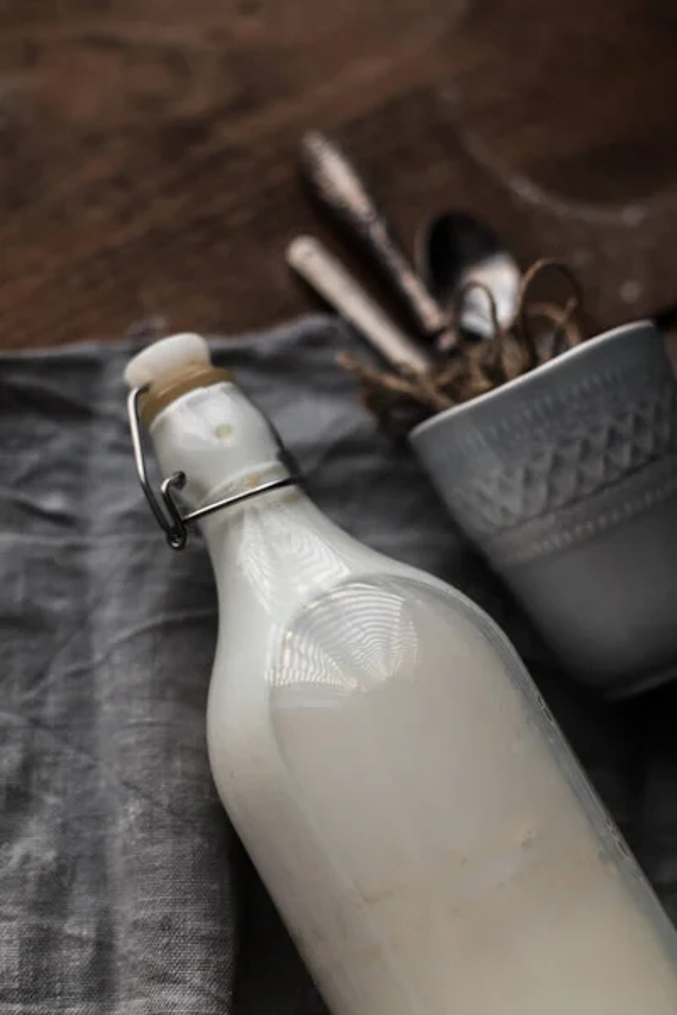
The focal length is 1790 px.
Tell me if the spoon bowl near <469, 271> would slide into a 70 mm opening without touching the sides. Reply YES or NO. YES
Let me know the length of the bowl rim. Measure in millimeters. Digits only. 76
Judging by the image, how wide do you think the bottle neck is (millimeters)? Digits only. 35
